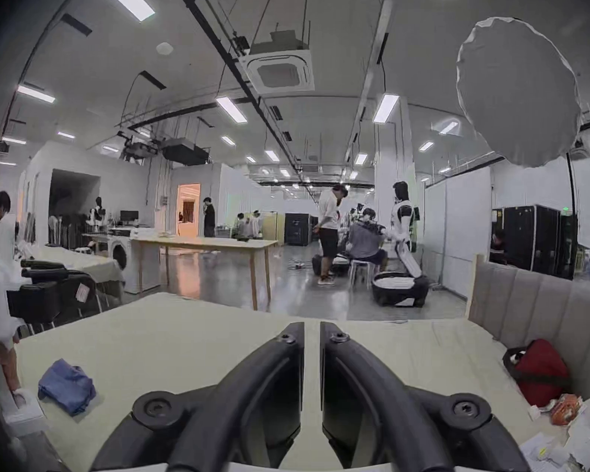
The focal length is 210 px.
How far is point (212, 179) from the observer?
6941 millimetres

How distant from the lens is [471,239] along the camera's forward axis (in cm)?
216.0

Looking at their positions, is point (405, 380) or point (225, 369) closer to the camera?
point (405, 380)

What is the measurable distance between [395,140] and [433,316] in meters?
5.307

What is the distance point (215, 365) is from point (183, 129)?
8553 mm

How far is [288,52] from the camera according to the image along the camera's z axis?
2.174 meters

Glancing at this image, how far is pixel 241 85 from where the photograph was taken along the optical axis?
3330 mm

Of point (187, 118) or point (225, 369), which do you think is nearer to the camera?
point (225, 369)

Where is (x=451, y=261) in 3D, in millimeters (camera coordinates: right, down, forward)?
(2347, 388, 2587)

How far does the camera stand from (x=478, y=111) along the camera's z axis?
0.775 metres

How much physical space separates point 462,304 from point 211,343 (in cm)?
289.3

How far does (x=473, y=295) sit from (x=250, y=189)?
26.402ft

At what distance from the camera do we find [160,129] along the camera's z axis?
598.6 centimetres

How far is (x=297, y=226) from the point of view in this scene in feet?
26.371

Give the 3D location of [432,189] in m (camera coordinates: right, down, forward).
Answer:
(2.481, -0.848, 3.234)

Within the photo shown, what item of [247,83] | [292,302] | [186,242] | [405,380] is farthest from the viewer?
[247,83]

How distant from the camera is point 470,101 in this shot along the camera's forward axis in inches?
31.41

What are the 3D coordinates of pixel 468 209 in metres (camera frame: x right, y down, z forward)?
(2.365, -0.363, 2.231)

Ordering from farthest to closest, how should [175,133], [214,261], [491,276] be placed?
[175,133]
[214,261]
[491,276]

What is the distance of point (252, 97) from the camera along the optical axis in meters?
3.815

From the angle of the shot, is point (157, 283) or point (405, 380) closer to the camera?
point (405, 380)

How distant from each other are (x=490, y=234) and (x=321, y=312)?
2263mm

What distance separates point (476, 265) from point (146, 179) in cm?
893.8
